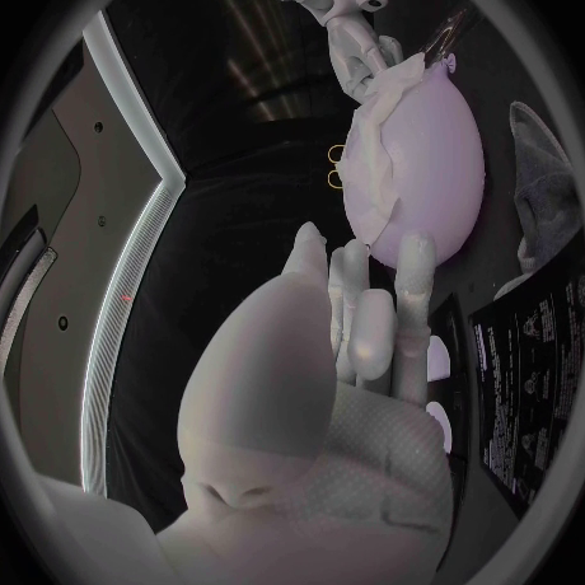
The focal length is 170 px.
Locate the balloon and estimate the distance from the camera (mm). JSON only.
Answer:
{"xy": [434, 165], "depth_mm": 88}

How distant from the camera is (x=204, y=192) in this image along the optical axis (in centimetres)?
106.1

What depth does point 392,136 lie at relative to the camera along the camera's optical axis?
0.331 ft

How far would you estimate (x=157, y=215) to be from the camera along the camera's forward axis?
39.12 inches

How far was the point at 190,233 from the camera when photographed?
0.941m

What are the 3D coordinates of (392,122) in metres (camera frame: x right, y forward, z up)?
(0.078, 0.096, 0.106)

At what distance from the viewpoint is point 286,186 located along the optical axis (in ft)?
2.906

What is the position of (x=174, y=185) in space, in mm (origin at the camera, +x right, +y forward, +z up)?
(-946, 1100, 693)

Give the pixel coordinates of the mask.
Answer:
(378, 129)

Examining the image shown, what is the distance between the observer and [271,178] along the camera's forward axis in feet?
3.067

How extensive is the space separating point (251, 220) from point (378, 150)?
818 millimetres

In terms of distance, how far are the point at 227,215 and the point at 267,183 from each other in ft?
0.909

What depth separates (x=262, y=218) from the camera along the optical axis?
0.841m

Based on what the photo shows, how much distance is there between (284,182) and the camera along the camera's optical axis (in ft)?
2.953

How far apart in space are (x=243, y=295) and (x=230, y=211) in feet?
1.493

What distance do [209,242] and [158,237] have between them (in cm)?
53.7
